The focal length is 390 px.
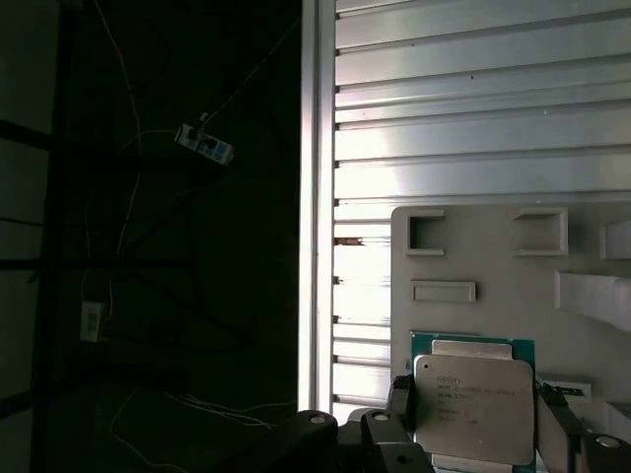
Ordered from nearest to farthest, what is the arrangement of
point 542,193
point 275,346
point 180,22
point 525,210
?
point 525,210
point 542,193
point 275,346
point 180,22

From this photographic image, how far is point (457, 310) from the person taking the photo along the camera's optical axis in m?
0.343

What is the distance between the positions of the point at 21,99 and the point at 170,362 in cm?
83.5

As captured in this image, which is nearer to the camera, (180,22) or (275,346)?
(275,346)

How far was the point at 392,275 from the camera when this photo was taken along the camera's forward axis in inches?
14.26

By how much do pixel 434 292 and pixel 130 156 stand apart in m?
1.151

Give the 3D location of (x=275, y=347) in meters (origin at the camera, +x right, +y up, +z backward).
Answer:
(-0.106, -0.284, -1.076)

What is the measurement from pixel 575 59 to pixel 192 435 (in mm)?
1216

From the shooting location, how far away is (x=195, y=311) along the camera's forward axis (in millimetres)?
1142

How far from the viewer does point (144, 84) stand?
47.36 inches

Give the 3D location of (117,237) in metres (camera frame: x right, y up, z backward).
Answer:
(-0.618, 0.019, -1.225)

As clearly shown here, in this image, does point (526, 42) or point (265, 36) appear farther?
point (265, 36)

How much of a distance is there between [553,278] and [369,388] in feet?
0.621

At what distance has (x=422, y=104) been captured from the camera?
37.0cm

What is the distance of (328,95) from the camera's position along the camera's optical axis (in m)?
0.390

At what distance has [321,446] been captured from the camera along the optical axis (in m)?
0.122

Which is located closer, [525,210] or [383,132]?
[525,210]

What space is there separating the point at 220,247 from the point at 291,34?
0.632 meters

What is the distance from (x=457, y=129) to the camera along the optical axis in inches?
14.20

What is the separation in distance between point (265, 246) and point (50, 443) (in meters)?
0.984

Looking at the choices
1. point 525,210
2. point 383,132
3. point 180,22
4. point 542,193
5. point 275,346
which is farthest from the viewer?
point 180,22

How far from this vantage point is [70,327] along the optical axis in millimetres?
1261

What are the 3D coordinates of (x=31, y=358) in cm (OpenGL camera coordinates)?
(-86.1, -34.8, -117.8)
